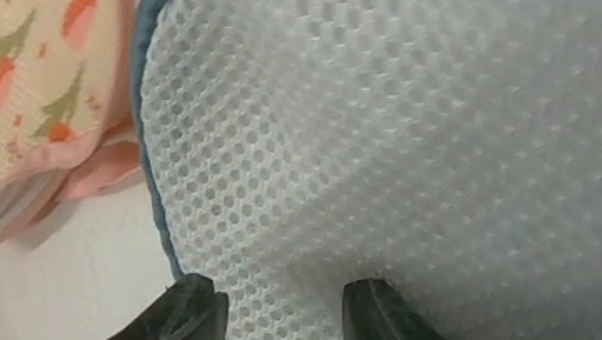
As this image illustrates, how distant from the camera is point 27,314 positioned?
349mm

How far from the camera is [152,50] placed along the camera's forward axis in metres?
0.147

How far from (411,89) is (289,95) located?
25 millimetres

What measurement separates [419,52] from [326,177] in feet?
0.096

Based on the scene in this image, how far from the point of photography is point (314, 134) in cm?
13.0

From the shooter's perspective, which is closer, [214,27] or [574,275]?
[574,275]

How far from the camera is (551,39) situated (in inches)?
4.03

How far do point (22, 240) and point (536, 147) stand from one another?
0.298m

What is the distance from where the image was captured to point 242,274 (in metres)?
0.150

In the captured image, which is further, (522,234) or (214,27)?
(214,27)

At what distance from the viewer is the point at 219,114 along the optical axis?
0.473 ft

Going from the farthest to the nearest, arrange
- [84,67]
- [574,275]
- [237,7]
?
1. [84,67]
2. [237,7]
3. [574,275]

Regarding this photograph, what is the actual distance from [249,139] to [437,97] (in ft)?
0.138

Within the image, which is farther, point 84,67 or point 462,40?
point 84,67

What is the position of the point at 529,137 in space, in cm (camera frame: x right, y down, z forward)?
(3.4, -0.5, 10.8)

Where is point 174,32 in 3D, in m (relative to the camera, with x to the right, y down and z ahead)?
(-0.025, -0.027, 0.142)

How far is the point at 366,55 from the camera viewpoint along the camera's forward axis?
0.119 metres

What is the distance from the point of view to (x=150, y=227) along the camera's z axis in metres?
0.255

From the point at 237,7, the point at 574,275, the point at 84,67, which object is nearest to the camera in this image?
the point at 574,275

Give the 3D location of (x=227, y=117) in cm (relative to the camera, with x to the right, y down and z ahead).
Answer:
(-1.4, -1.0, 14.3)

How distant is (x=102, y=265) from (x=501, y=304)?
203 mm

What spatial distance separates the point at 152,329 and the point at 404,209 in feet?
0.153

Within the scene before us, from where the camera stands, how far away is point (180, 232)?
0.519 feet
